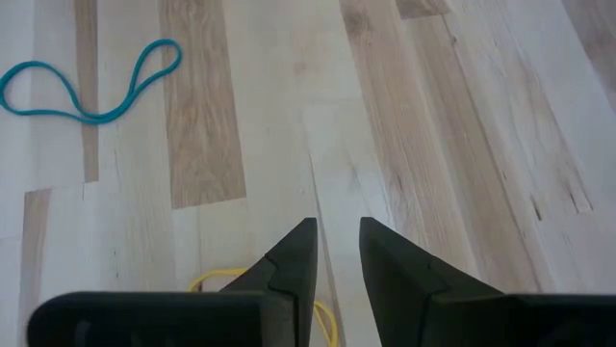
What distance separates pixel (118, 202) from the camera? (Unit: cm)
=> approx. 19.0 cm
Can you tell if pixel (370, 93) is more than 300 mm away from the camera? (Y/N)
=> N
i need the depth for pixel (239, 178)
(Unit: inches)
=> approx. 7.8 in
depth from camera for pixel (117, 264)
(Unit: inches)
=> approx. 7.1 in
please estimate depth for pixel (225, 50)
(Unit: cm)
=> approx. 22.1 cm
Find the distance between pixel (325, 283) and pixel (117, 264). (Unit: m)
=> approx. 0.122 m
